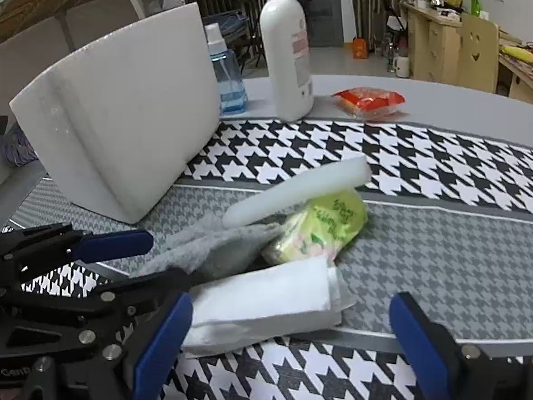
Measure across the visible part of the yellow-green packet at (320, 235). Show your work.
True span ≈ 3.6 cm
Opposite edges: (296, 212), (339, 253)
Span in pixels = √((339 - 296)² + (253 - 212)²) = 59 px
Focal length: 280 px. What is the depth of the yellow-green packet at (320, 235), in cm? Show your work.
Depth = focal length × true span / span in pixels = 280 × 3.6 / 59 = 17.1 cm
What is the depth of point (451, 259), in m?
0.161
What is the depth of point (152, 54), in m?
0.186
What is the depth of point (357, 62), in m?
2.633
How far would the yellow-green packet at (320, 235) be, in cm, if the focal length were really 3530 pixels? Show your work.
Depth = focal length × true span / span in pixels = 3530 × 3.6 / 59 = 215.4 cm
